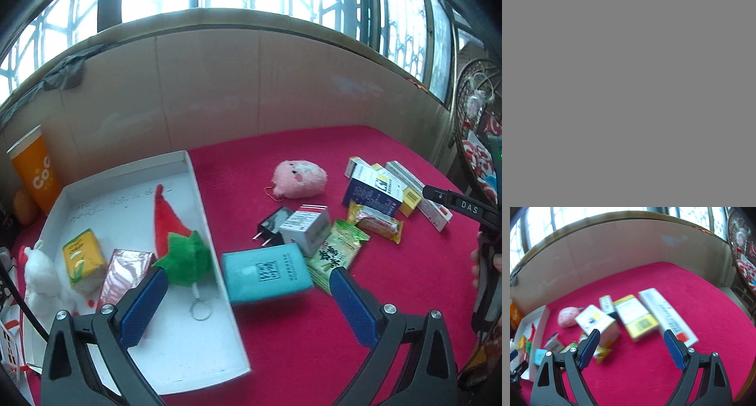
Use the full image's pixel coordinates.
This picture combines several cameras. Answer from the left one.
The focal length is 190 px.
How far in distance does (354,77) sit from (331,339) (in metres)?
0.610

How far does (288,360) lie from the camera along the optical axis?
4.96 inches

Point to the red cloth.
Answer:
(313,328)

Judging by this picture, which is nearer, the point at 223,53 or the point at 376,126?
the point at 223,53

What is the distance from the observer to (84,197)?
251 millimetres

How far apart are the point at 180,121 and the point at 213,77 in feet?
0.341

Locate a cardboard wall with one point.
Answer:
[219,93]

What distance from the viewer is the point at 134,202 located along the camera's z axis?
0.837ft

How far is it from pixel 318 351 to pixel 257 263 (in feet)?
0.333

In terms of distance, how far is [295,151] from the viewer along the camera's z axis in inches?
14.42

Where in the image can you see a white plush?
[39,277]

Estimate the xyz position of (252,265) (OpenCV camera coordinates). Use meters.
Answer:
(0.003, 0.047, 0.164)

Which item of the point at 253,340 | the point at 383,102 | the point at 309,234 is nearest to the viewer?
the point at 253,340

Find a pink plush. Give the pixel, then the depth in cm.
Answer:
(298, 183), 23.8 cm

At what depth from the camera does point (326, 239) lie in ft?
0.659

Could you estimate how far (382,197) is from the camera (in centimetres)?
20.6

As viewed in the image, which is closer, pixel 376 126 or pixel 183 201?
pixel 183 201

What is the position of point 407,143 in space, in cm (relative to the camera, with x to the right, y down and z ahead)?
(90.2, -39.1, 77.0)

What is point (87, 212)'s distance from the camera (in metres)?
0.236

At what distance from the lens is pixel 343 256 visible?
185mm

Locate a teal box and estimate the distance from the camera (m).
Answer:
[266,273], 0.159 m

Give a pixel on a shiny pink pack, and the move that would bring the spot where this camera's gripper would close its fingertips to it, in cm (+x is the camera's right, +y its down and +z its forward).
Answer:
(125, 275), offset (-11.6, 2.6, 1.9)

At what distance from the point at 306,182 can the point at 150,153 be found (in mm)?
299
